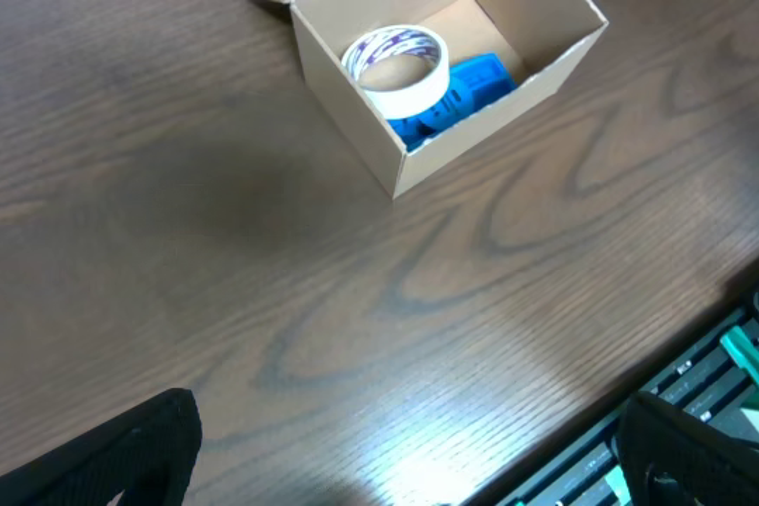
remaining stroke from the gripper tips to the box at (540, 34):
37.0 cm
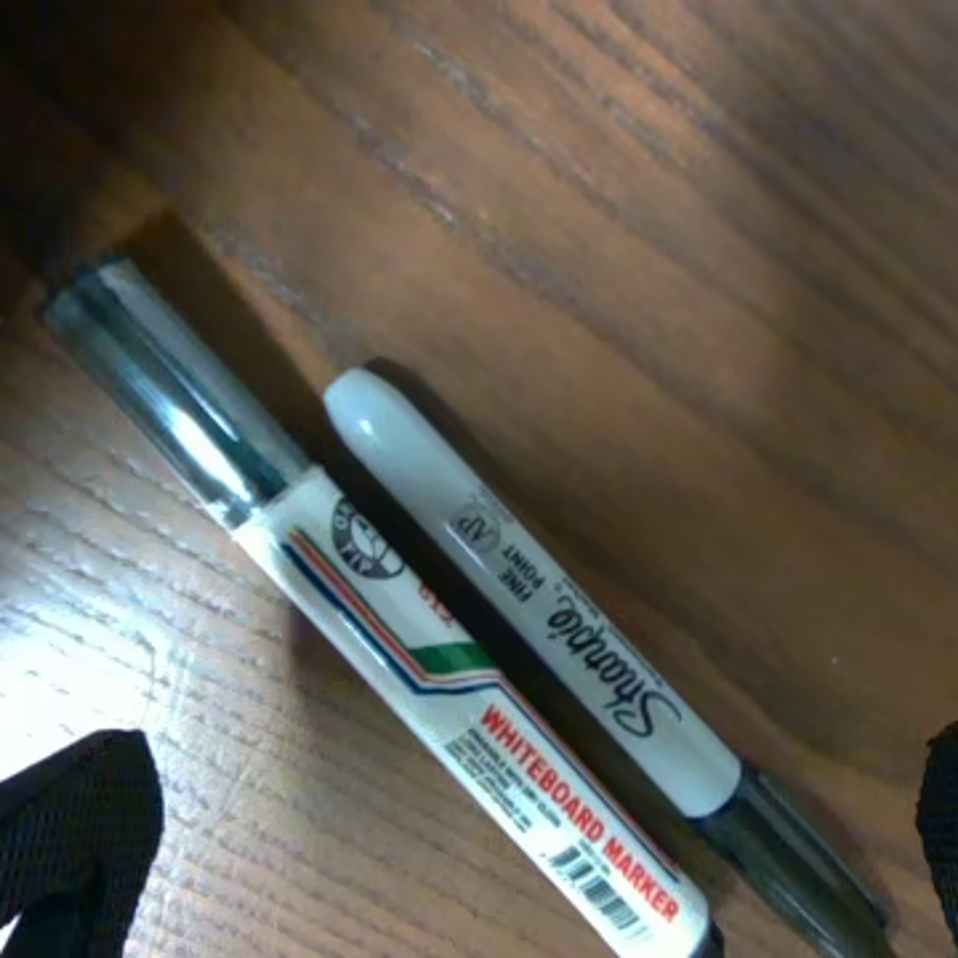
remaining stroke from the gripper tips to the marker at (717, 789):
2.9 cm
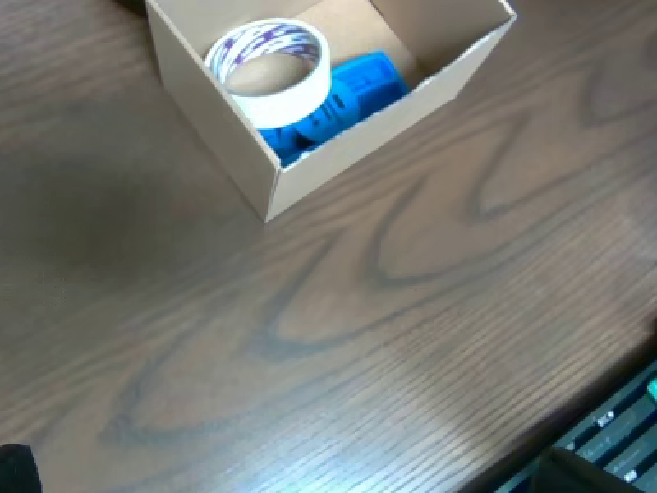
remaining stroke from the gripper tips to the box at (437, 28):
36.9 cm
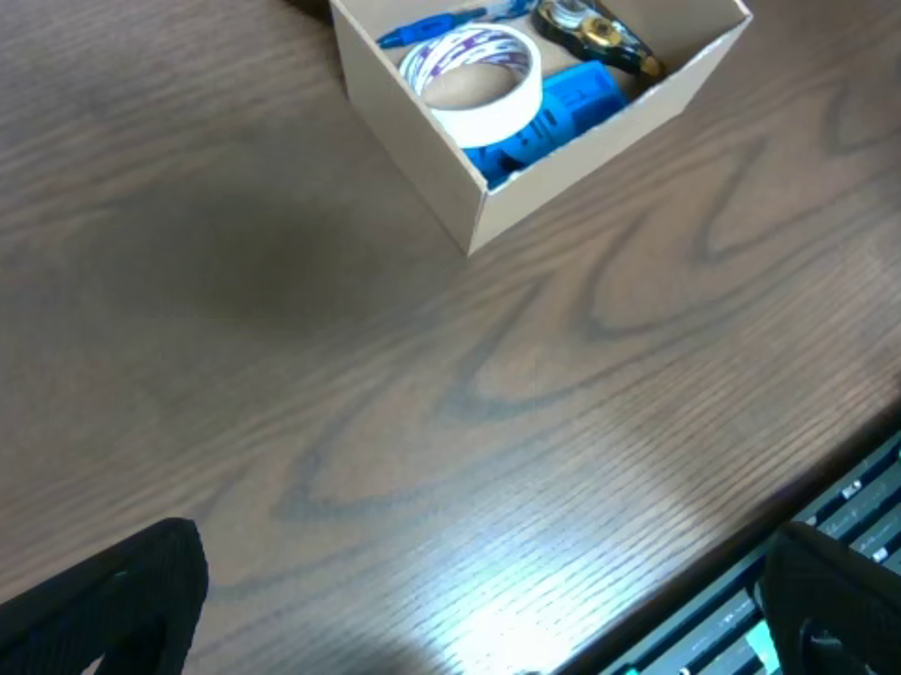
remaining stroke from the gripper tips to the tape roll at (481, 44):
37.6 cm
